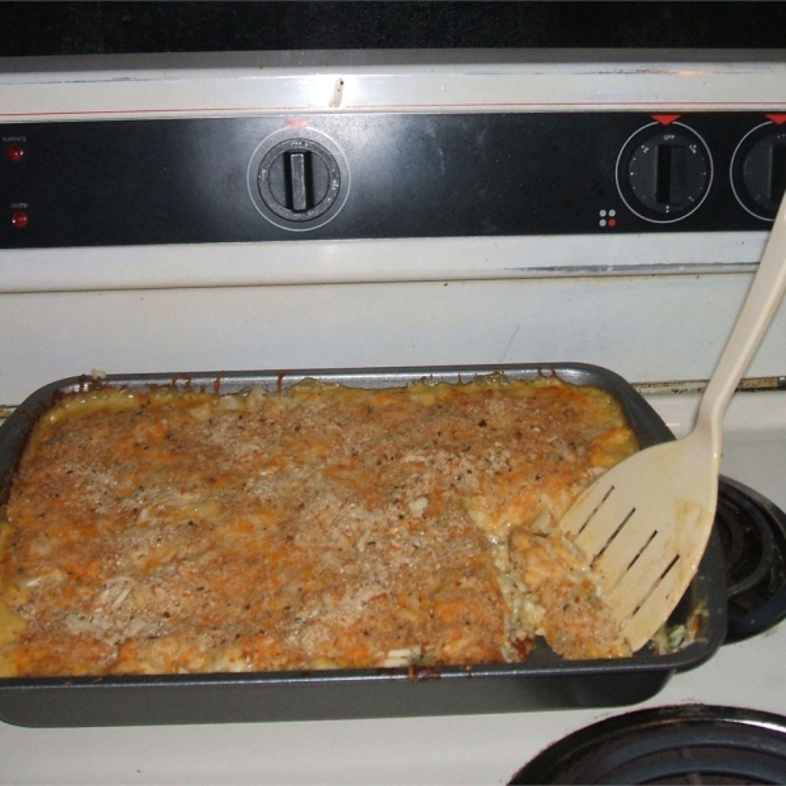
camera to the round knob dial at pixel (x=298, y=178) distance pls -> 841mm
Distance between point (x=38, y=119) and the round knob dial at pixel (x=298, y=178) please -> 160mm
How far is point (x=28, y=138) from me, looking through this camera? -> 828mm
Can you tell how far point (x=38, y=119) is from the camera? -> 825mm
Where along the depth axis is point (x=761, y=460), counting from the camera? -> 906mm
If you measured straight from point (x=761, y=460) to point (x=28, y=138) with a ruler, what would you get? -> 514mm
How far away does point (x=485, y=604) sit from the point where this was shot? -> 760mm
